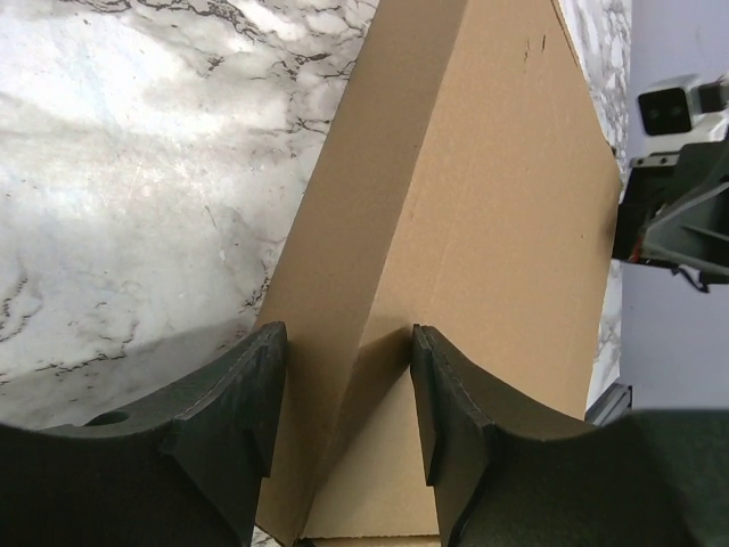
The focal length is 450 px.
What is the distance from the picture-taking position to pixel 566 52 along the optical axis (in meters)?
0.252

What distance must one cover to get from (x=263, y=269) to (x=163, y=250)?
1.59 inches

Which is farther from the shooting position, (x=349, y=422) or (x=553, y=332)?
(x=553, y=332)

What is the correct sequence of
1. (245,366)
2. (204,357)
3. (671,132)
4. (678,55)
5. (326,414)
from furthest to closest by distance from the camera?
(678,55), (671,132), (204,357), (326,414), (245,366)

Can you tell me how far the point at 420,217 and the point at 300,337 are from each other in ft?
0.189

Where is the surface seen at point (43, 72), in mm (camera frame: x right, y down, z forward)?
(-88, -56, 120)

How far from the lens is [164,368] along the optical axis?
14.9 cm

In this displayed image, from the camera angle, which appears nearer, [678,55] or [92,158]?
[92,158]

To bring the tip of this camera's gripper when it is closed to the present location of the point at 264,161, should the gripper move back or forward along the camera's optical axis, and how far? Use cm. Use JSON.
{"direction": "forward", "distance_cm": 2.5}

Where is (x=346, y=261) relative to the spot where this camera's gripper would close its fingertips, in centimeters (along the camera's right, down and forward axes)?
(0.0, -2.5, 0.2)

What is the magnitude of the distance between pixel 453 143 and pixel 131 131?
0.109m

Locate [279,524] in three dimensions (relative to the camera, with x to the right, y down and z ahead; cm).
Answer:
(-2.5, 6.9, 12.4)

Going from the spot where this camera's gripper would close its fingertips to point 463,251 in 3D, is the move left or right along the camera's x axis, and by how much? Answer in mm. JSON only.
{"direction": "right", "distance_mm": 44}

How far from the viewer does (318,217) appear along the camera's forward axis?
0.173m

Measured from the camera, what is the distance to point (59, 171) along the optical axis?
0.406 feet

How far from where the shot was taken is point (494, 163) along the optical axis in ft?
0.629

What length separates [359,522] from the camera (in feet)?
0.449

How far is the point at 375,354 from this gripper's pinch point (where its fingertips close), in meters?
0.015

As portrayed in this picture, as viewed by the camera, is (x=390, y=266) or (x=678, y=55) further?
(x=678, y=55)

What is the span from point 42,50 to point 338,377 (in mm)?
121

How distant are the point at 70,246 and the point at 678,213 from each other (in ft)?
1.127

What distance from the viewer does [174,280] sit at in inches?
5.90

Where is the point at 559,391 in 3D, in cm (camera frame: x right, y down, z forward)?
(11.9, 7.0, 27.6)

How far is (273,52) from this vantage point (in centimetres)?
17.4

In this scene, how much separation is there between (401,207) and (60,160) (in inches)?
3.92

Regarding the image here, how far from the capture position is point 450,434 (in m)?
0.090

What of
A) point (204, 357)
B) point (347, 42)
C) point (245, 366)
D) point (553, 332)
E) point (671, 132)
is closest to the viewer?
point (245, 366)
